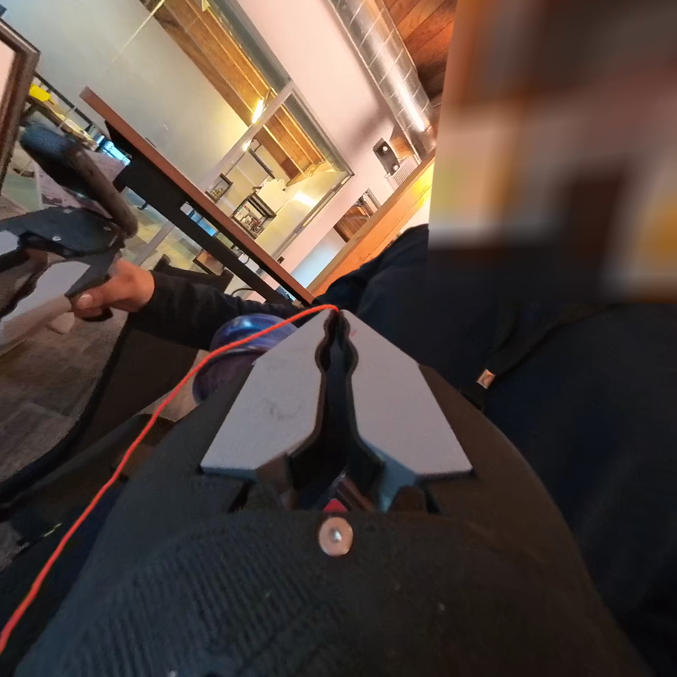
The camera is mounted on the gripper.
Estimate depth: point [222, 39]. -> ~427.2cm
Of the two, point [89, 227] and the blue translucent yoyo at [234, 329], which is closest to the camera? -> the blue translucent yoyo at [234, 329]
Could you work out the distance between the blue translucent yoyo at [234, 329] and point [89, 227]? -> ~25.4cm
Work out how far point [643, 449] is from the camera's viewpoint. -> ~19.7cm
Which has the larger depth value, point [354, 438] or point [636, 578]? -> point [636, 578]
Where along the depth axis is point [663, 591], counting from the camera? -> ~17.8cm
Please estimate how far point [354, 438] lies from point [222, 39]. -> ~641.6cm
Would you say point [104, 231] lies more than 50cm from where the camera is? Write 1 for yes and 0 for no. -> 0
